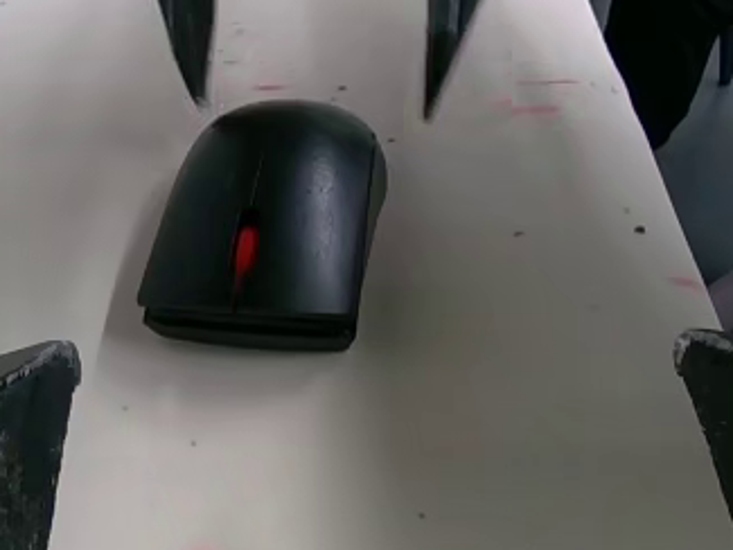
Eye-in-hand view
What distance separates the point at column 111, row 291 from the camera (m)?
Approx. 0.260 metres.
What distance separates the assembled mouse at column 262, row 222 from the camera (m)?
Approx. 0.239 metres.
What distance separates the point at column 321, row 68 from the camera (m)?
Approx. 0.355 metres.
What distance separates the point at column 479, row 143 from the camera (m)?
Approx. 0.311 metres.
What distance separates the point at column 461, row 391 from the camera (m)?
Approx. 0.228 metres.
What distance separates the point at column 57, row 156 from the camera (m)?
Approx. 0.313 metres.
